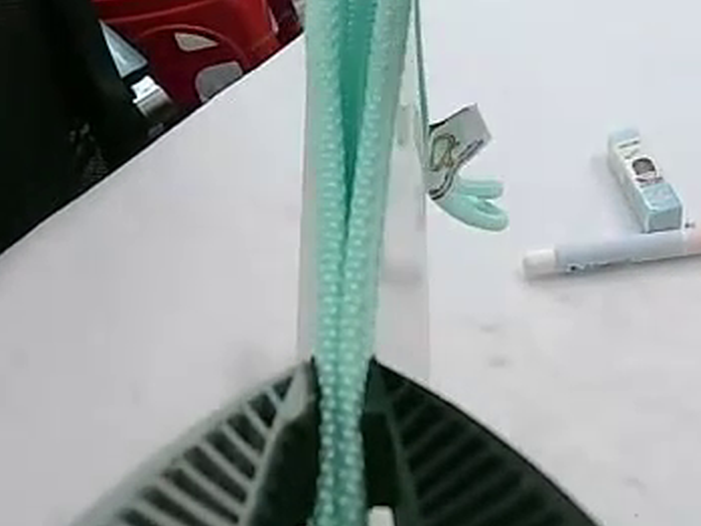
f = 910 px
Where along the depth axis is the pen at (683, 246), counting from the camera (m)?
Estimated at 0.408 meters.
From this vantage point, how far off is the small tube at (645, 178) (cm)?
Around 42.9 centimeters.
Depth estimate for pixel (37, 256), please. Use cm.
It's 51.9 centimeters away.
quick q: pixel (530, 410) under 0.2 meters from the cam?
no
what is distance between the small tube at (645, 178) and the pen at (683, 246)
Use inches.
My estimate is 1.6 inches.
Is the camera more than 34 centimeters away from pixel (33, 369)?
yes
